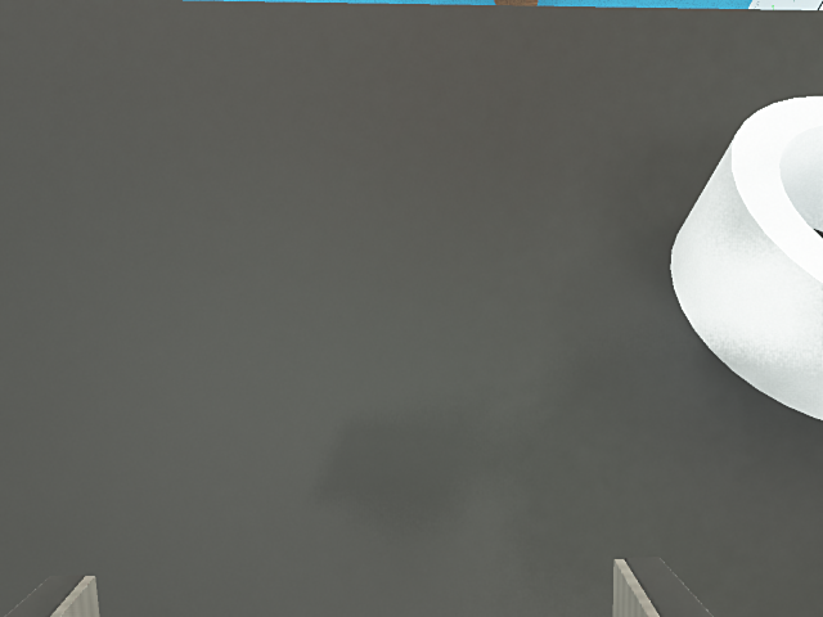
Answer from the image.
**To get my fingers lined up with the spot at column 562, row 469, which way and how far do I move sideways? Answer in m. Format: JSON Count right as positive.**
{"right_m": 0.054}

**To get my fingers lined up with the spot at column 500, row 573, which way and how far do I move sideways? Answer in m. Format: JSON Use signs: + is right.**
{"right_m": 0.033}

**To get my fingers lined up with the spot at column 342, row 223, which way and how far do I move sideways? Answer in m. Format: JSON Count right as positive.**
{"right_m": -0.015}

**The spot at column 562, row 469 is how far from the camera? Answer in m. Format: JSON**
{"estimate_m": 0.194}

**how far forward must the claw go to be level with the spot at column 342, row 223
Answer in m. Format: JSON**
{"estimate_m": 0.145}

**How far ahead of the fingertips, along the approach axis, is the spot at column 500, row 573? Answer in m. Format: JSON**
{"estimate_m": 0.060}

